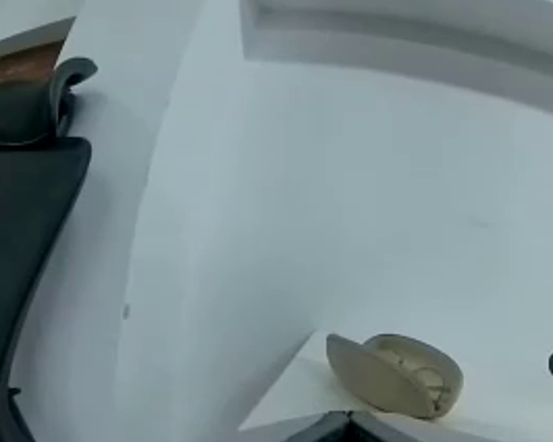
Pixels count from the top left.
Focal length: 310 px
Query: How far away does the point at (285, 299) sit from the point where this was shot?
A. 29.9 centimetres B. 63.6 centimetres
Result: B
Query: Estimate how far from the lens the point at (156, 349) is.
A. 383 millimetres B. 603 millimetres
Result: B
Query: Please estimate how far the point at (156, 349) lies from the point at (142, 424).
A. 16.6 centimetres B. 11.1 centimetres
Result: A
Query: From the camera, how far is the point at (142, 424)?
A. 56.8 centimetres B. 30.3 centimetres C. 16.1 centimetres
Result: A
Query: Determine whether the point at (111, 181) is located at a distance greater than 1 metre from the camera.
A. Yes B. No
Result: B
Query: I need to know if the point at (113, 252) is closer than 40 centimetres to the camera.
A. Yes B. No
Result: B
